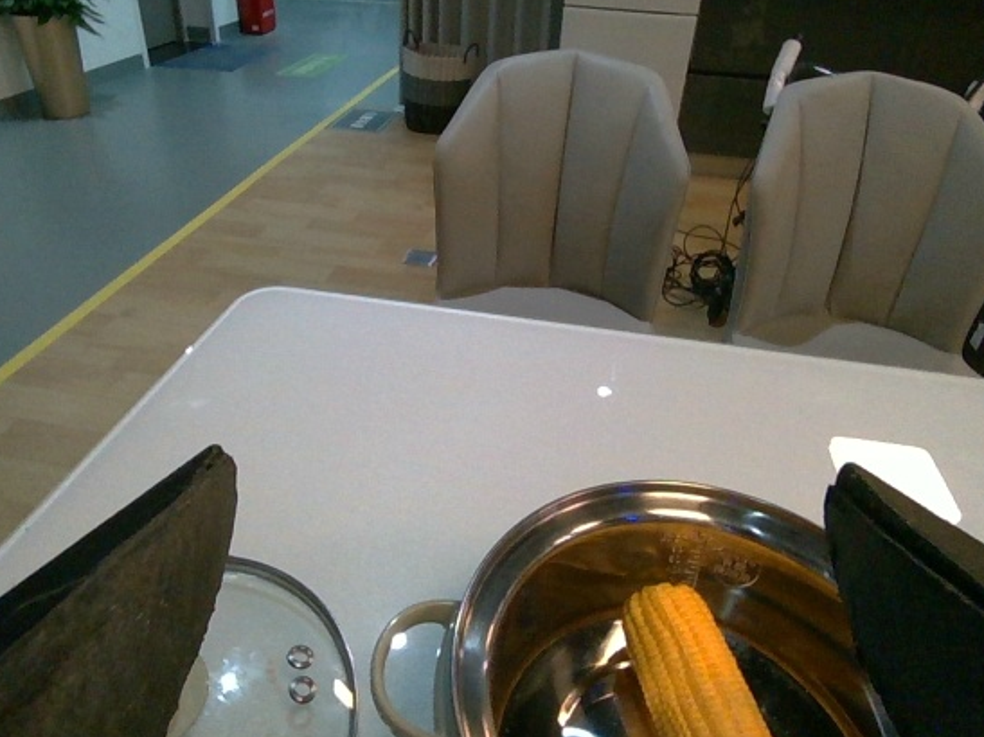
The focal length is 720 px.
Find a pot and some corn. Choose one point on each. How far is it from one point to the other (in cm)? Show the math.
Pot: at (533, 667), depth ≈ 38.4 cm
Corn: at (698, 698), depth ≈ 34.7 cm
Offset in the image plane ≈ 7.7 cm
Depth offset = 38.4 - 34.7 = 3.7 cm
Total distance = √(offset in the image plane² + depth offset²) = √(7.7² + 3.7²) = 8.5 cm
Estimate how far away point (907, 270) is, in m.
1.306
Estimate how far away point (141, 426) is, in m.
0.657
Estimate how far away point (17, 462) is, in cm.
170.0
